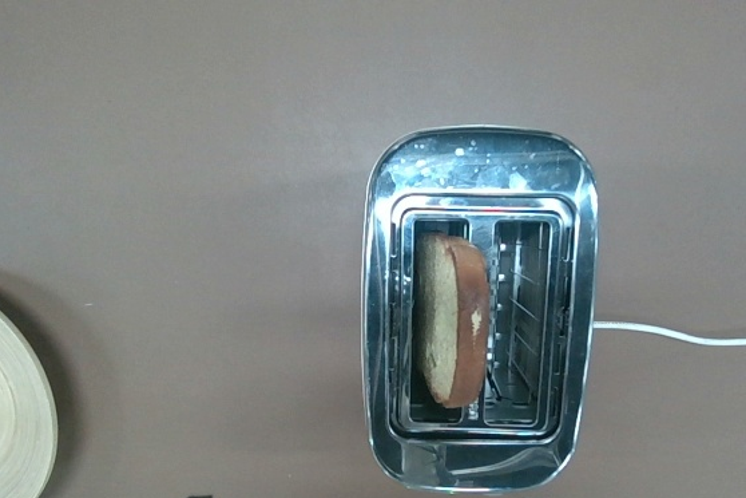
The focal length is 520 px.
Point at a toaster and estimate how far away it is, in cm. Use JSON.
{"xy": [476, 154], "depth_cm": 32.4}
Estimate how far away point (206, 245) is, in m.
0.52
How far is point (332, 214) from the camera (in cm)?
51.5
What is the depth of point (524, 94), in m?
0.49
